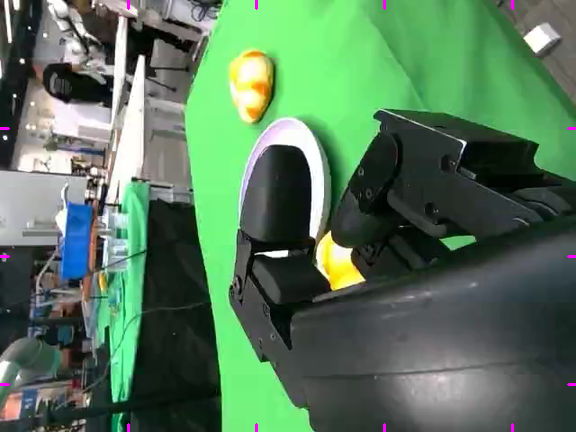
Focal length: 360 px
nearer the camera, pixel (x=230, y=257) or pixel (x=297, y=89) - pixel (x=297, y=89)
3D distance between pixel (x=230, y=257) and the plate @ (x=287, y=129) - 26 cm
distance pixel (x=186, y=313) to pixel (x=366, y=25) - 86 cm
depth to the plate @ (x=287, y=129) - 44 cm
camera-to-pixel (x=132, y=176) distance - 114 cm
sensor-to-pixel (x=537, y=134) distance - 21 cm
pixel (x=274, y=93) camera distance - 50 cm
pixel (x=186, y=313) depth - 98 cm
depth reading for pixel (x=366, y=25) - 35 cm
